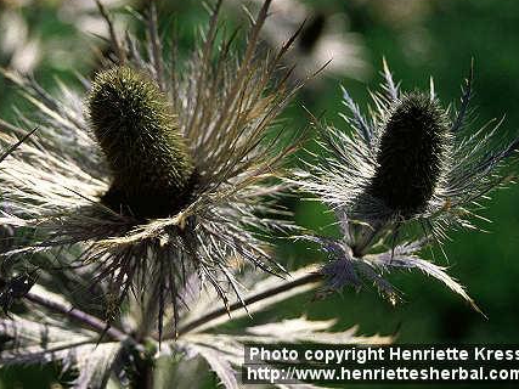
To fit around the bristly flower cone located at 140,145, the fingers should spread 1.9cm.
Based on the photo, the length of the bristly flower cone located at 140,145 is estimated at 3.8cm.
